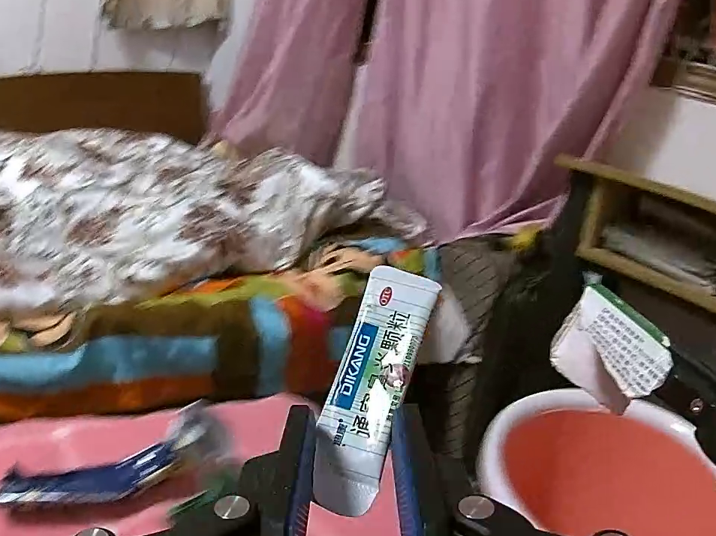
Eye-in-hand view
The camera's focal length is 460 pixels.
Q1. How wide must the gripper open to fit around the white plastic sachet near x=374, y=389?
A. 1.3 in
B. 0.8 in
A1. B. 0.8 in

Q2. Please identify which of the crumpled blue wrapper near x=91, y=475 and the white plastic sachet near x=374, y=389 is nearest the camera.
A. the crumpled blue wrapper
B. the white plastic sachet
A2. B. the white plastic sachet

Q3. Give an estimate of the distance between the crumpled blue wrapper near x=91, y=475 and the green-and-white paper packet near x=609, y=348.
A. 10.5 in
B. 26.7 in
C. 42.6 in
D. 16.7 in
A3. A. 10.5 in

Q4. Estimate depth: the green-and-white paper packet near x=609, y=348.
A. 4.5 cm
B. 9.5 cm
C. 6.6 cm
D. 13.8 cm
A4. D. 13.8 cm

